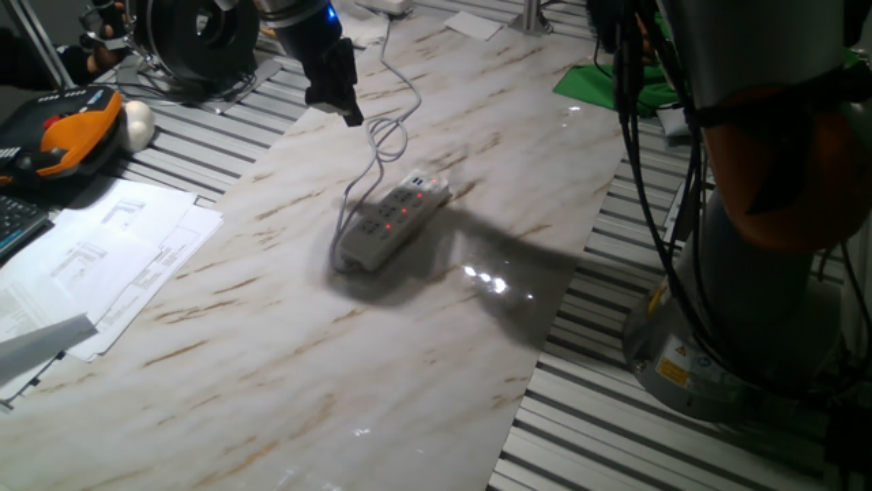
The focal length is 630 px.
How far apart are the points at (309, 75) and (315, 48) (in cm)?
3.7
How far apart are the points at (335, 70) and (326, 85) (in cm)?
2.3
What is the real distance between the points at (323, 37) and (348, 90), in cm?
10.4
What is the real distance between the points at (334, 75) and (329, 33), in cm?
5.9
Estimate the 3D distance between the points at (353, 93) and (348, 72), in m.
0.031
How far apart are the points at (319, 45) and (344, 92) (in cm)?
7.6
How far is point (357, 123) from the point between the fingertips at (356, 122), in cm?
1.3
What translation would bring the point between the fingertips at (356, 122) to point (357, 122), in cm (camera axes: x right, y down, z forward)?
0.4, 0.3, -1.4
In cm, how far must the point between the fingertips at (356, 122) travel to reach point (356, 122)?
1.6
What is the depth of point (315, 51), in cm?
73.2
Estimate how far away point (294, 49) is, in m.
0.733
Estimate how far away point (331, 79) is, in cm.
77.3
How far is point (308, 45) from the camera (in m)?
0.725
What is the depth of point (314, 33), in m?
0.717
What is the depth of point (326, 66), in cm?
76.1
